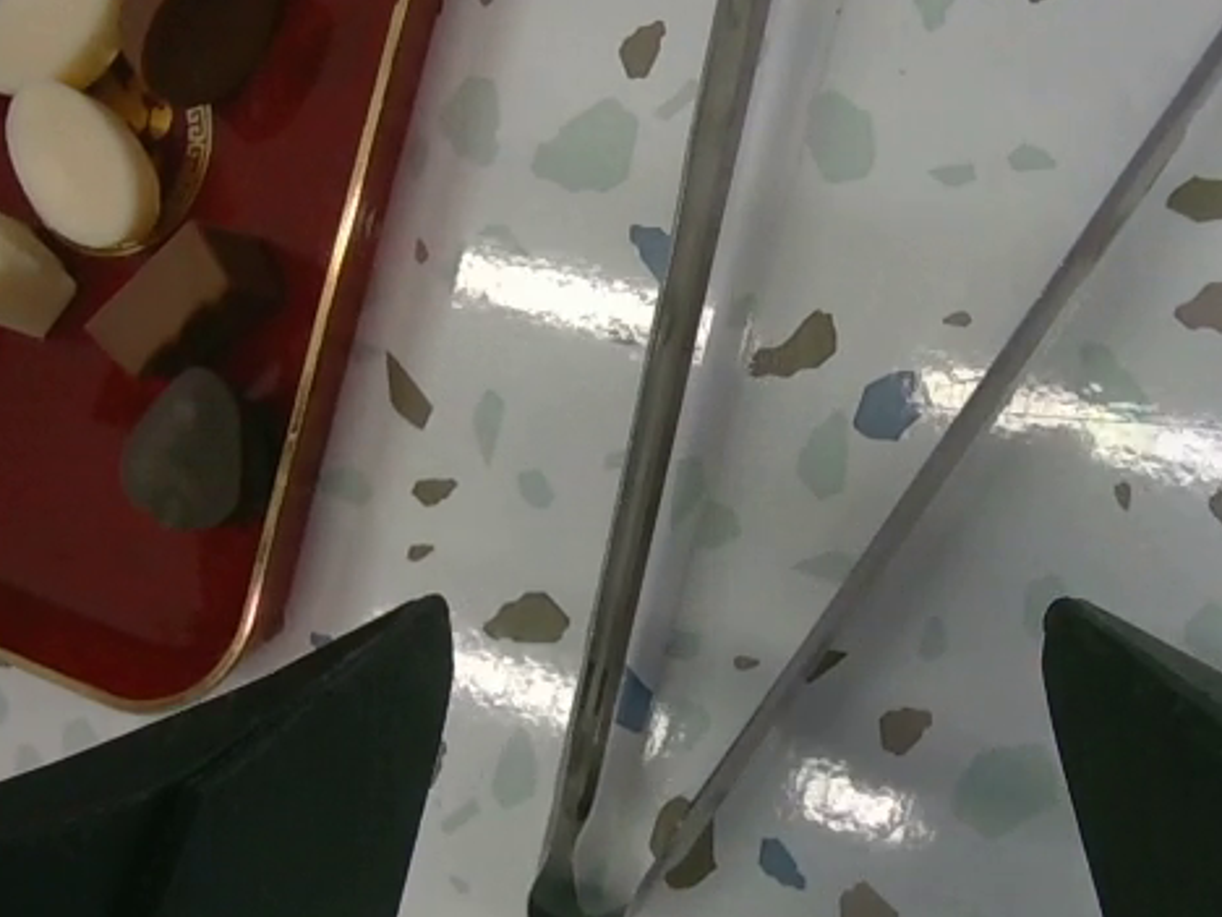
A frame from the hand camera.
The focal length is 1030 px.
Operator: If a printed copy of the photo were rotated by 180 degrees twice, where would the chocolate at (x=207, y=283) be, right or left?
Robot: left
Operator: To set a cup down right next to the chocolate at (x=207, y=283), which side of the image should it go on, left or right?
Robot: left
